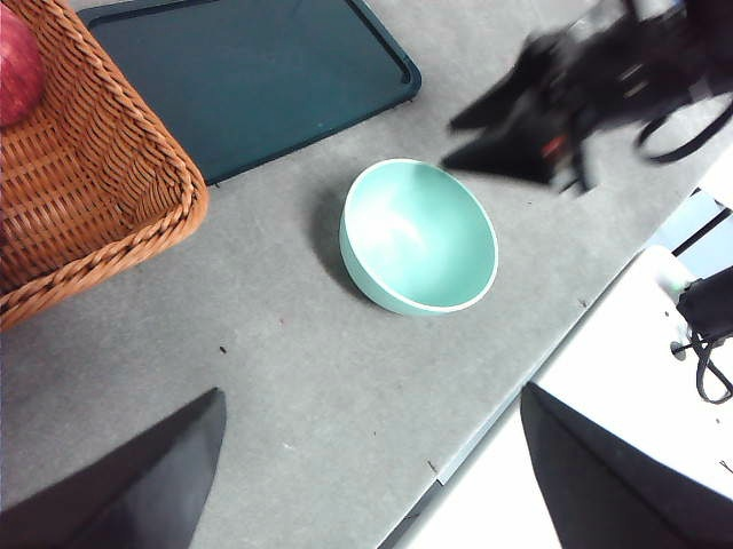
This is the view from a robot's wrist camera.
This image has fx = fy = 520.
What is the depth separation between point <552, 518> and point <393, 318>, the farther of the two? [inches] Answer: About 11.2 inches.
i need the depth for the bowl @ <418, 235>
[inches] Answer: About 16.8 inches.
Work out how far point <422, 62> is from the camera's viewpoint. [inches] Answer: About 20.6 inches.
